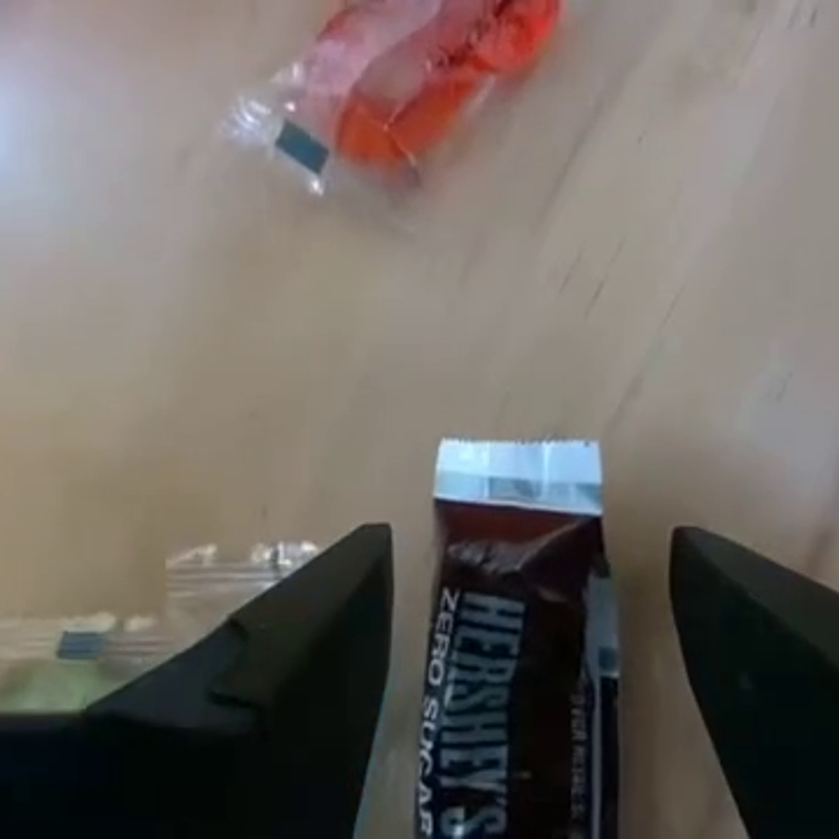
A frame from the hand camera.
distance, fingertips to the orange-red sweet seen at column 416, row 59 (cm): 8
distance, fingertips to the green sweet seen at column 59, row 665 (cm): 8
